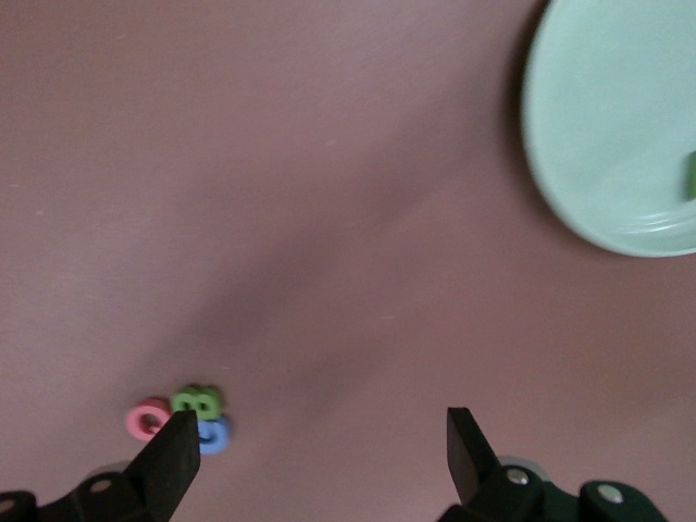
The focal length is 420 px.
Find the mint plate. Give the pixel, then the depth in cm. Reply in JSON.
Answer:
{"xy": [609, 143], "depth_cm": 25.9}

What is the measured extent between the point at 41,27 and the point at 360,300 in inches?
9.50

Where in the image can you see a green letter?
[691,175]

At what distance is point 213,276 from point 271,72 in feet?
0.43

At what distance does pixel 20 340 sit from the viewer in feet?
0.94

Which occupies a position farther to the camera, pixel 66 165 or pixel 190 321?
pixel 190 321

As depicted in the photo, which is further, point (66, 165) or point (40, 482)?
point (40, 482)

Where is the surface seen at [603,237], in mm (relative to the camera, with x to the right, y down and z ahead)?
(155, -15, 256)

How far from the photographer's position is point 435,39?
239 mm

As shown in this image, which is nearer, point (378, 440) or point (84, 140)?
point (84, 140)

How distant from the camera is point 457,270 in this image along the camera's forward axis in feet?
0.94

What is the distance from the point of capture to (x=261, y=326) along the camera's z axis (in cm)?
29.2

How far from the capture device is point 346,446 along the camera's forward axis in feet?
1.08

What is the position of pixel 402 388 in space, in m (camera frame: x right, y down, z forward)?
(0.039, 0.094, 0.314)

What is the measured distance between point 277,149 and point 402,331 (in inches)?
5.87

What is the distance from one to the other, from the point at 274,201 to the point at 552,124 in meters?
0.18

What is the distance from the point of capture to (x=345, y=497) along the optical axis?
1.140ft

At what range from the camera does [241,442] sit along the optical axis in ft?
1.06

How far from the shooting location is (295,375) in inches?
12.07
